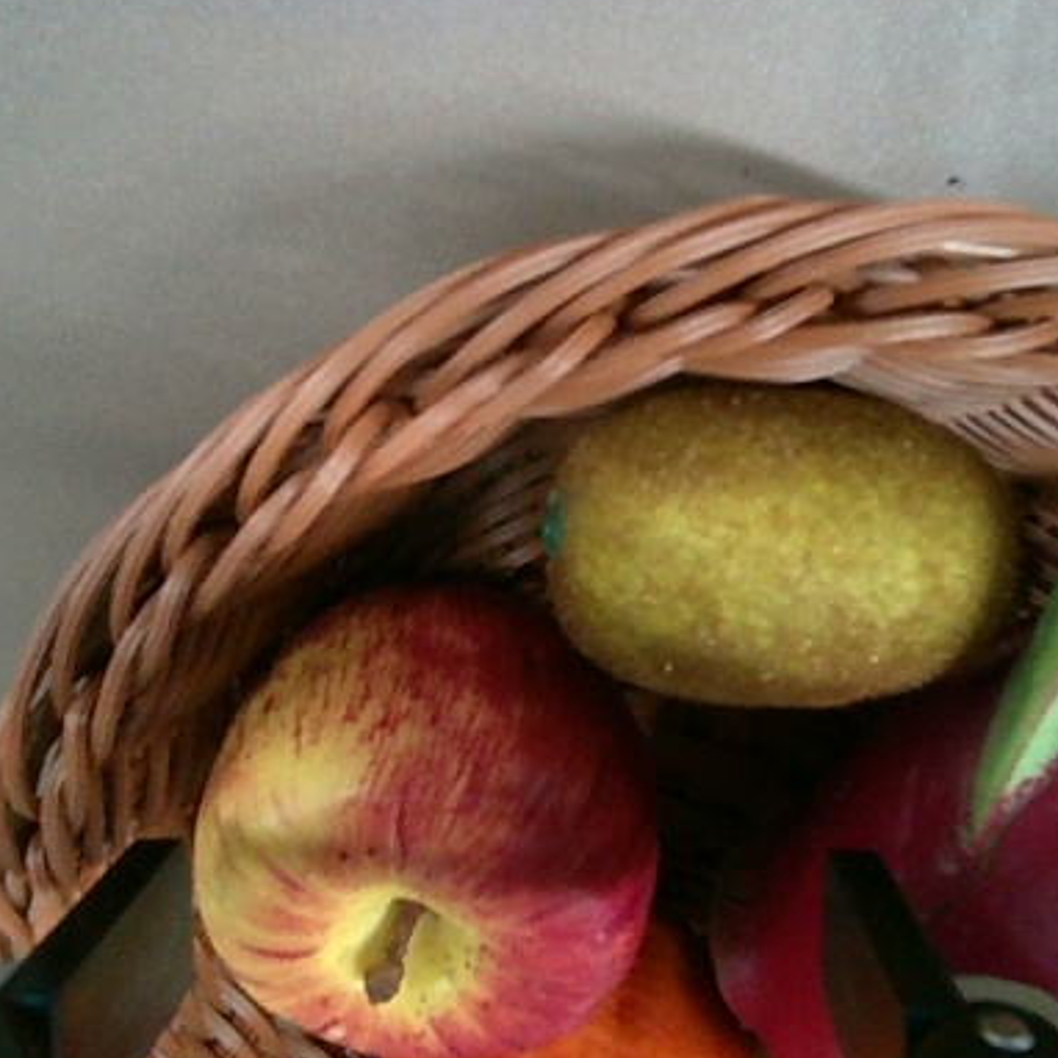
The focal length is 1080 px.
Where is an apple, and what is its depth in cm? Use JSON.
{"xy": [422, 821], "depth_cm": 14.2}
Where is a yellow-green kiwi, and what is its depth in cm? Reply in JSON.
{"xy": [779, 544], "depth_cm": 13.5}
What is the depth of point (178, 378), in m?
0.189
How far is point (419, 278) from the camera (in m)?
0.184
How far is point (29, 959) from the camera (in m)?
0.117
